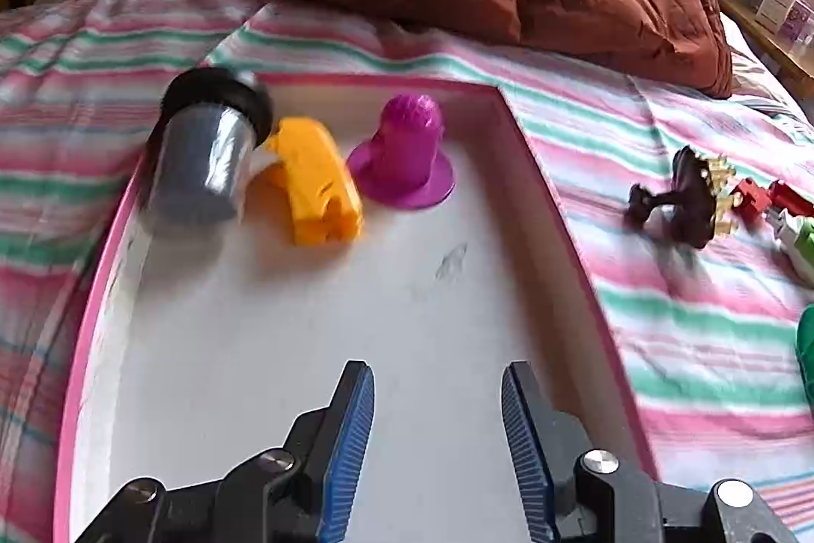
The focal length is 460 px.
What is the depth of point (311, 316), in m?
0.18
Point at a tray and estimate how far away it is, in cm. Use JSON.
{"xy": [207, 341], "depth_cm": 16.1}
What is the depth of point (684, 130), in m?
0.36
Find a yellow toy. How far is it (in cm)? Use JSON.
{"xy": [324, 198], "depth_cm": 18.8}
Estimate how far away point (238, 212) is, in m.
0.18
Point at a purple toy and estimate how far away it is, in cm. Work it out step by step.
Position in the image: (399, 168)
Endpoints: (386, 103), (408, 209)
Size in pixels = √((408 - 386)² + (209 - 103)²) = 108 px
Actual size ≈ 5.3 cm
Distance from the camera = focal length · actual size / size in pixels = 460 · 5.3 / 108 = 22.6 cm
